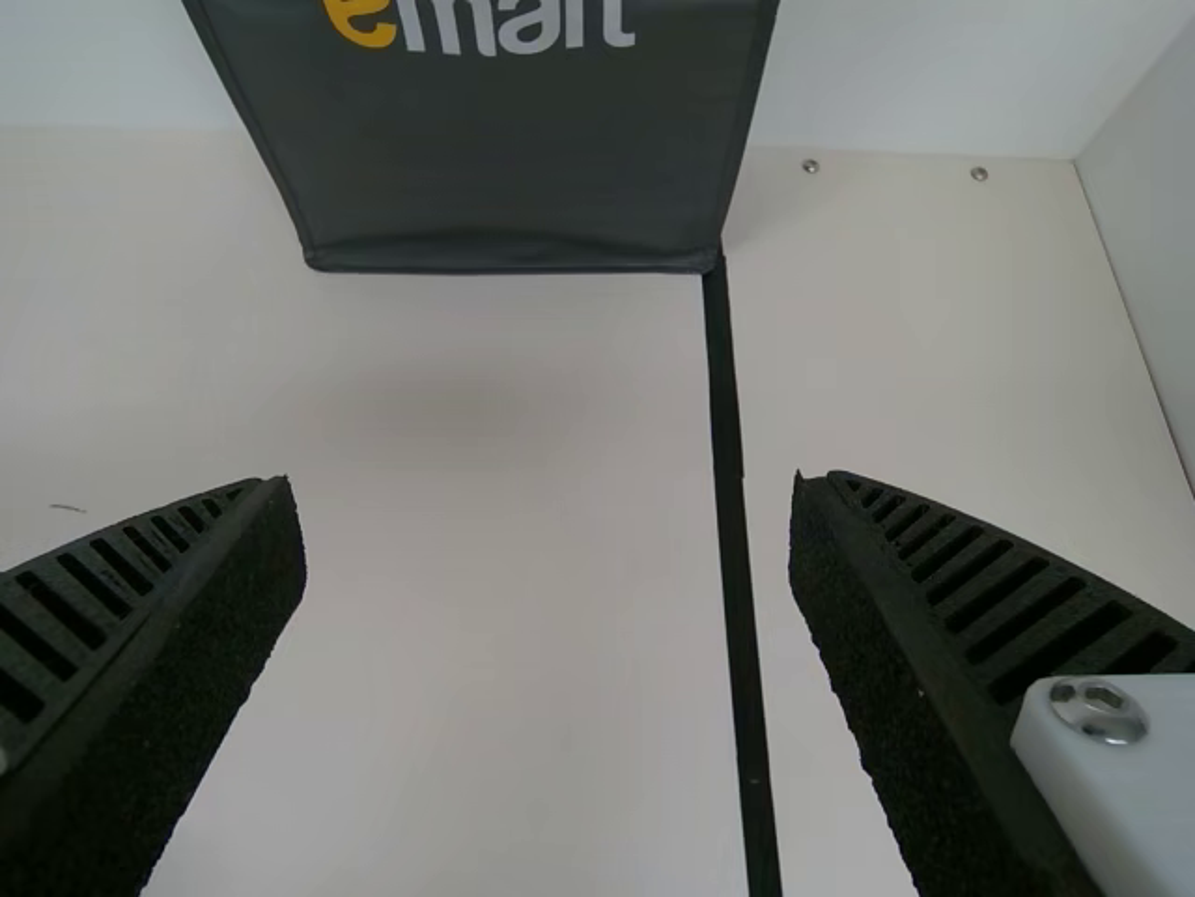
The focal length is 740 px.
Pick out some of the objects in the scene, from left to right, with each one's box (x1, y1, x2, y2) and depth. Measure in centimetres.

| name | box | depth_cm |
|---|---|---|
| dark gray emart bag | [185, 0, 777, 273] | 41.6 |
| black strap | [702, 252, 782, 897] | 42.5 |

